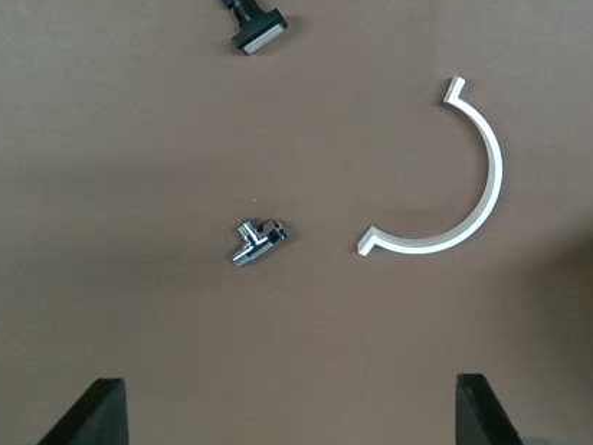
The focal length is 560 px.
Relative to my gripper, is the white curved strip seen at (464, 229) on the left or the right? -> Right
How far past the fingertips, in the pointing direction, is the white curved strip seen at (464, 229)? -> About 38.2 centimetres
